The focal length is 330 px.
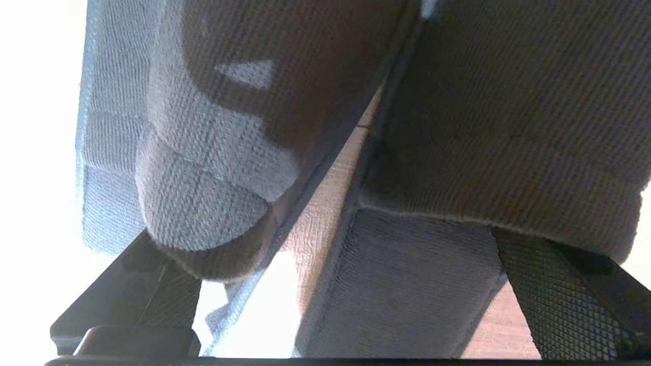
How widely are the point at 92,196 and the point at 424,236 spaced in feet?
0.46

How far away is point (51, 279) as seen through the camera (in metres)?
0.15

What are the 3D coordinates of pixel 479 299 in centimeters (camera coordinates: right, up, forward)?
(7.3, -5.6, 15.8)

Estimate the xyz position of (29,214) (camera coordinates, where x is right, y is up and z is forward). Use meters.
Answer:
(-0.131, -0.014, 0.142)

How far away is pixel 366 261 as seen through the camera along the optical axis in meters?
0.15

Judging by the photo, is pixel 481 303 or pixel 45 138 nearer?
pixel 45 138

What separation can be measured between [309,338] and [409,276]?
2.38 inches

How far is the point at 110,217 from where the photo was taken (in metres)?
0.14

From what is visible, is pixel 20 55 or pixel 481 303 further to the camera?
pixel 481 303

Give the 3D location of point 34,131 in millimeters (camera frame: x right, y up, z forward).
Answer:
(-119, 21, 131)

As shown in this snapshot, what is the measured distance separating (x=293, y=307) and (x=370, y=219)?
61 mm

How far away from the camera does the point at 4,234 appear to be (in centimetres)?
14.4

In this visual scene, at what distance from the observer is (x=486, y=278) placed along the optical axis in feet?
0.50

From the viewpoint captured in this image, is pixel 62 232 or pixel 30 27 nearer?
pixel 30 27

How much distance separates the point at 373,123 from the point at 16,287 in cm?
18.2

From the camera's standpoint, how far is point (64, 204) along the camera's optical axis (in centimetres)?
14.1

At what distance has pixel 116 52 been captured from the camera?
0.12m

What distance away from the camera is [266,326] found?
16.5cm

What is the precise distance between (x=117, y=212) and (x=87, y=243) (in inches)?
1.18

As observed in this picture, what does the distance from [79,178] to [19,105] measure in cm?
3.4

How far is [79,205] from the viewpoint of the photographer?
0.457 feet
